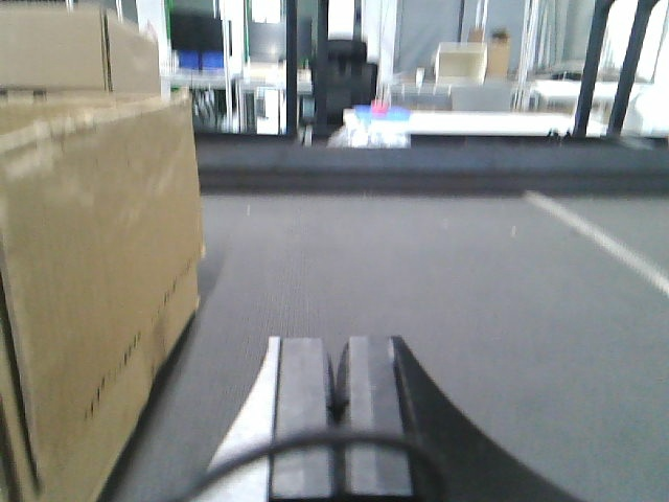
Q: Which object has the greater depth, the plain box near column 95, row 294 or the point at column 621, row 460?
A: The point at column 621, row 460, it's more distant.
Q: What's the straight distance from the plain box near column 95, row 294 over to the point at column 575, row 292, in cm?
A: About 49.1cm, straight-line.
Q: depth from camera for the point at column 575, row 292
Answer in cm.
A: About 57.2cm from the camera.
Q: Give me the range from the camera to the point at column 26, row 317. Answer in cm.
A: About 21.7cm from the camera.
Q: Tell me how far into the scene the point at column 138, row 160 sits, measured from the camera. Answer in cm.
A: It's 34.6cm away.
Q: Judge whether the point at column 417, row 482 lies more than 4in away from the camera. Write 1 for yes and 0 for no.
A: 0
